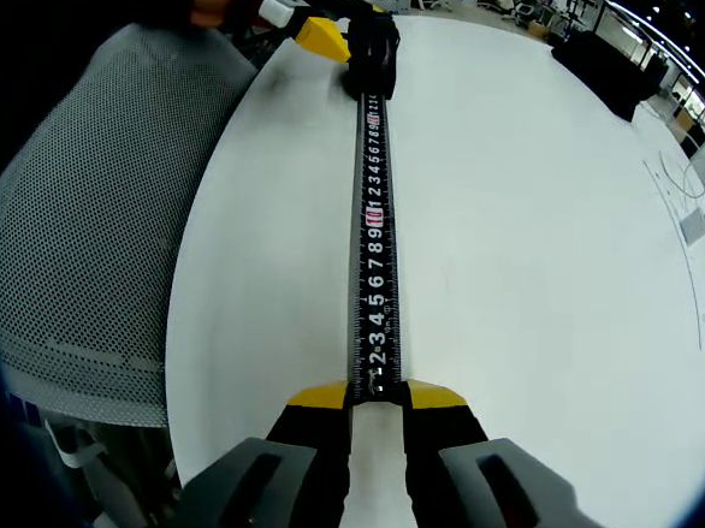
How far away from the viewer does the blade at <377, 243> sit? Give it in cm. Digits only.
14.5
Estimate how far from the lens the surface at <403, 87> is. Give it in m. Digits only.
0.218
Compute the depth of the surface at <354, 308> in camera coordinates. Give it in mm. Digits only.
134
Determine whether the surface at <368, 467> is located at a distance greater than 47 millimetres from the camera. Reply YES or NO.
YES
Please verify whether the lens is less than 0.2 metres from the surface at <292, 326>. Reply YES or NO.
YES
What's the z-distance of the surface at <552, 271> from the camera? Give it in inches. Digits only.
5.2
